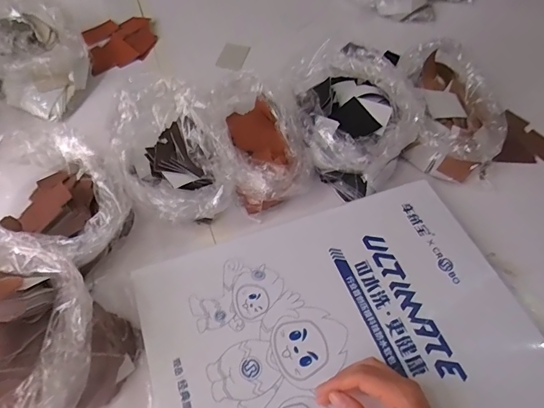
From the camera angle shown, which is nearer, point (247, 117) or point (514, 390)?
point (514, 390)

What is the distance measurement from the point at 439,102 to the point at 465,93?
0.043 m

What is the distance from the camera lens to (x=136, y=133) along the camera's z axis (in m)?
0.590

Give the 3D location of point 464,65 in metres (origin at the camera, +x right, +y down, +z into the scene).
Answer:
(0.301, -0.216, 0.613)

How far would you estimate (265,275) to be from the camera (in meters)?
0.482

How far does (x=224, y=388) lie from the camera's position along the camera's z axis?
0.411 m

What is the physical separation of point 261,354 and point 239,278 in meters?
0.091

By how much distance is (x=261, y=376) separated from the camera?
1.371 feet

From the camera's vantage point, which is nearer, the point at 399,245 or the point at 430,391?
the point at 430,391

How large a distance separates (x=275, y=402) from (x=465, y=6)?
87.1 cm

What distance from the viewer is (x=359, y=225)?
1.695ft

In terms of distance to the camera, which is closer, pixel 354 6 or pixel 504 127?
pixel 504 127

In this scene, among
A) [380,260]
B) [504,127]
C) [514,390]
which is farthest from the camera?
[504,127]

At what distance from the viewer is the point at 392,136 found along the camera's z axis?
0.519 meters

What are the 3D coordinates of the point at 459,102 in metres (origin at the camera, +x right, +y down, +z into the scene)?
(0.291, -0.157, 0.608)

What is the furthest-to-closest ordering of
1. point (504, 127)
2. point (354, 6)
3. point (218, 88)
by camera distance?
1. point (354, 6)
2. point (218, 88)
3. point (504, 127)

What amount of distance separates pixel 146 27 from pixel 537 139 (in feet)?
2.386

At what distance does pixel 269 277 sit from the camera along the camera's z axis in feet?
1.576

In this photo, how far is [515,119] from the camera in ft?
2.051

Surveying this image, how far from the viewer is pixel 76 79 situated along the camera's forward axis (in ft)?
2.234

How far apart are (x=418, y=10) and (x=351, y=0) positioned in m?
0.136

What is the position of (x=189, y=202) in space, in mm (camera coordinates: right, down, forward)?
(-103, -1, 507)

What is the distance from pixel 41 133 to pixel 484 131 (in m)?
0.610
